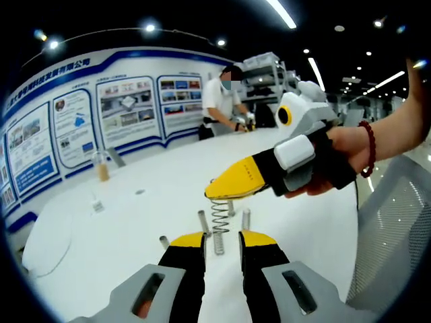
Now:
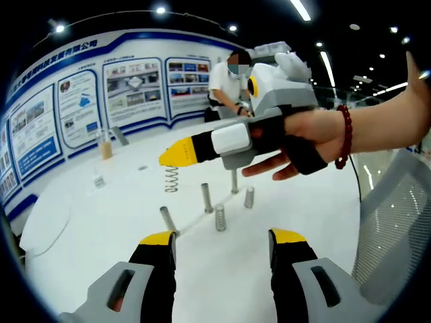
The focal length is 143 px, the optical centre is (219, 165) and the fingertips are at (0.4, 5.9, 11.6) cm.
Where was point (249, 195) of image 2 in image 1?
[246, 216]
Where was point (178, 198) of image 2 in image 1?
[176, 225]
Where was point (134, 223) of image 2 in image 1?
[135, 250]
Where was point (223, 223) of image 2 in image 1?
[221, 247]
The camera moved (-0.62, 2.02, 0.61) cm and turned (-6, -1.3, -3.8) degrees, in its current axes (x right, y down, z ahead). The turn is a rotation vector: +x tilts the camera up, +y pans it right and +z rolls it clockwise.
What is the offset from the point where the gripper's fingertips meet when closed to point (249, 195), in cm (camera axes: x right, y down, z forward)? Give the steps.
Same point in image 1: (246, 216)
Lens distortion: small
Without the rotation = (246, 216) rotated by (6, 1.3, 3.8) degrees = (246, 202)
Parallax in y = 202 - 195 = 7 px, too small to triangulate
Depth by eye ≈ 27.0 cm
Right of the camera ≈ 5.9 cm
Down from the camera ≈ 5.9 cm
From the fingertips = (right, down, depth) - fingertips = (5.9, 5.9, 27.0) - (0.4, 5.9, 11.6) = (5.5, 0.0, 15.4) cm
Between the fingers? no
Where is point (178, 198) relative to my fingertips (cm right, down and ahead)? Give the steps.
Same point in image 1: (176, 225)
Lens distortion: small
Without the rotation = (176, 225) rotated by (6, 1.3, 3.8) degrees = (178, 205)
Parallax in y = 205 - 198 = 7 px, too small to triangulate
Depth by eye ≈ 29.2 cm
Right of the camera ≈ -8.8 cm
Down from the camera ≈ 7.3 cm
From the fingertips = (right, down, depth) - fingertips = (-8.8, 7.3, 29.2) - (0.4, 5.9, 11.6) = (-9.2, 1.4, 17.6) cm
Between the fingers? no
